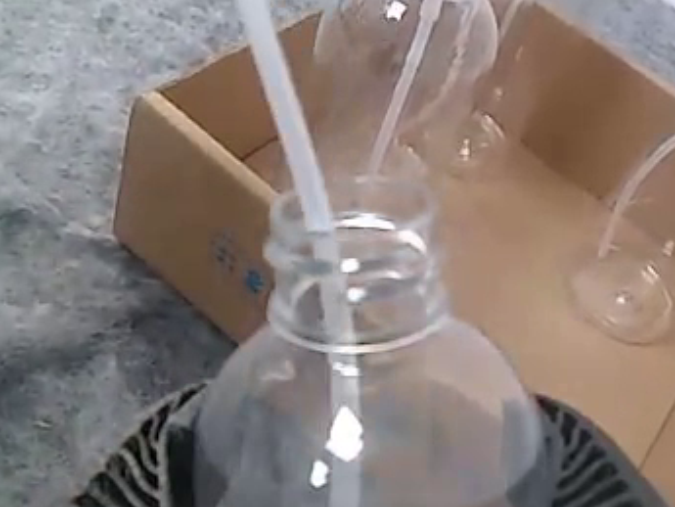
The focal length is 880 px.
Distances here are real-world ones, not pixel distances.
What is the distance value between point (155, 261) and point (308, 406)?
0.141m

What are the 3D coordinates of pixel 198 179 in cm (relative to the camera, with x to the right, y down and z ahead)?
(-3.2, -1.7, 20.8)

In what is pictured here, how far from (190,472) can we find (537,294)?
18.7 cm

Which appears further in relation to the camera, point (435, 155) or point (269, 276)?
point (435, 155)

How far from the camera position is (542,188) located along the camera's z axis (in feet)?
1.043

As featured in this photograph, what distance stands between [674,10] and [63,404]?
1.220 feet

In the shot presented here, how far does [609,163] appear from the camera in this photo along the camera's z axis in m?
0.312

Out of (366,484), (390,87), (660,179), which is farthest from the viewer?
(660,179)

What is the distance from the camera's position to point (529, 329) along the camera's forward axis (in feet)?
0.892

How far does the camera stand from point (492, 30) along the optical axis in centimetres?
19.3

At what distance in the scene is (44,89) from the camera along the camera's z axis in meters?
0.281

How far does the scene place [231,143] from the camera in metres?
0.268

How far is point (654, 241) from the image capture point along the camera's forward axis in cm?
27.6

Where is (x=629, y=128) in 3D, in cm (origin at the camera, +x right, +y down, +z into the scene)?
(10.1, -4.4, 30.1)

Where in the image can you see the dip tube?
(276, 91)

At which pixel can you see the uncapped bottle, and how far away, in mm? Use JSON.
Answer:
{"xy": [355, 464], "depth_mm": 107}

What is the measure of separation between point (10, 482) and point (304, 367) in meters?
0.120

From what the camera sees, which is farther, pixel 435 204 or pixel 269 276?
pixel 435 204

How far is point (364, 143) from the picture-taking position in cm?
21.2
